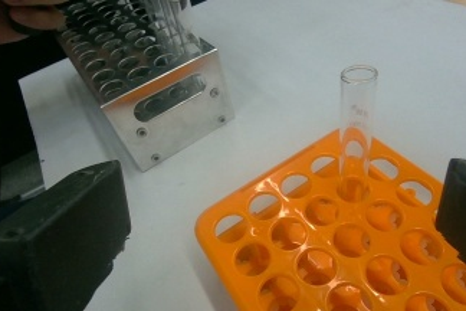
To reach the horizontal middle of the picture, the test tube at 358,75 must slide left.
The translation of the orange rack at 344,272 that puts it where the test tube at 358,75 is, in camera coordinates, is 0.2 centimeters right, 8.7 centimeters up and 1.6 centimeters back.
